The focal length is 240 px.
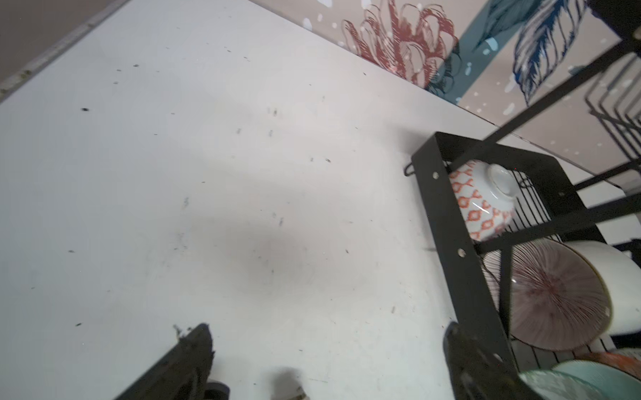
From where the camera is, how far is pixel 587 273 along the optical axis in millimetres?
239

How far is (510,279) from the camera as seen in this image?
0.218 meters

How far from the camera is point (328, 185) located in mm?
316

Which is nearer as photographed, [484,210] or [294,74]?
[484,210]

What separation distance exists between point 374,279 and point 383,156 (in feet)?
0.588

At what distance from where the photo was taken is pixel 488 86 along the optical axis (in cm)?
50.6

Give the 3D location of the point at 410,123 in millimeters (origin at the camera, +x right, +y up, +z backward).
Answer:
(165, 131, -431)

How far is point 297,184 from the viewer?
0.988ft

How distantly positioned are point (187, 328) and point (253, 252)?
3.13 inches

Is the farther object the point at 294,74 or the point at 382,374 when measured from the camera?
the point at 294,74

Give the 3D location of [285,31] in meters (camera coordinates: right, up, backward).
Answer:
(-0.062, 0.281, -0.424)

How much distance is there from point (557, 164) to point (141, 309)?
1.980 feet

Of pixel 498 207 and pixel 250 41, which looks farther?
pixel 250 41

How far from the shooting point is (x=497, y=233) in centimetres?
30.0

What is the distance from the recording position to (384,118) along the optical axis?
1.349 feet

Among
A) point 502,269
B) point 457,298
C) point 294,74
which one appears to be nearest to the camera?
point 502,269

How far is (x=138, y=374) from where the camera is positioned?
18.9 cm

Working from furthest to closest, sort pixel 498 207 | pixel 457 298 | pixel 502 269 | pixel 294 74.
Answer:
pixel 294 74 > pixel 498 207 > pixel 457 298 > pixel 502 269

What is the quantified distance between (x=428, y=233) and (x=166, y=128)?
1.164 feet

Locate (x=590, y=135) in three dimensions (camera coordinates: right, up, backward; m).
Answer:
(0.639, 0.143, -0.546)

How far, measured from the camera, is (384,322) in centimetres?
26.3

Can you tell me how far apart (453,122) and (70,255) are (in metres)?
0.581

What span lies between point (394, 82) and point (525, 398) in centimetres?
49.6
